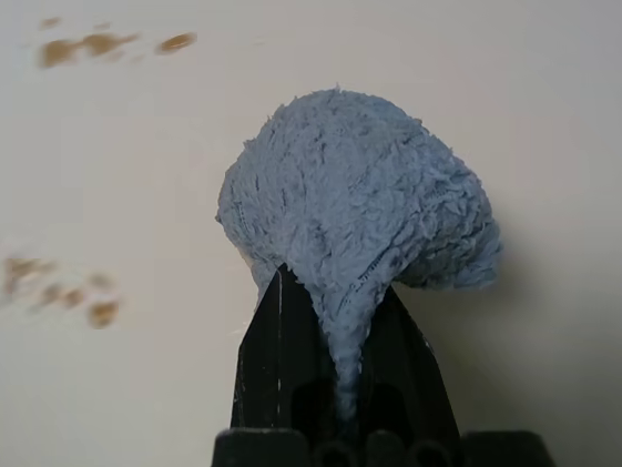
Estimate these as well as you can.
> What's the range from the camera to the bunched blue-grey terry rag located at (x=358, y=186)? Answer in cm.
Around 9.3 cm
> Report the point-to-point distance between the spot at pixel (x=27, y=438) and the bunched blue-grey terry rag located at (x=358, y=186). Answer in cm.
Around 17.9 cm
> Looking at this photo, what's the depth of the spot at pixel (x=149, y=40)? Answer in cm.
Around 24.0 cm
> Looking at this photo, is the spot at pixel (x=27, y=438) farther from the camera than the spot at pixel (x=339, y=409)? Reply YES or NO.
YES
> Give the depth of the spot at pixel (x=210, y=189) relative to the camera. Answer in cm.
Around 19.5 cm
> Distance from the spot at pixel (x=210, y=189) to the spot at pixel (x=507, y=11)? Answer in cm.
Around 15.0 cm
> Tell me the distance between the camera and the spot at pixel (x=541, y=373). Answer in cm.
Around 14.6 cm
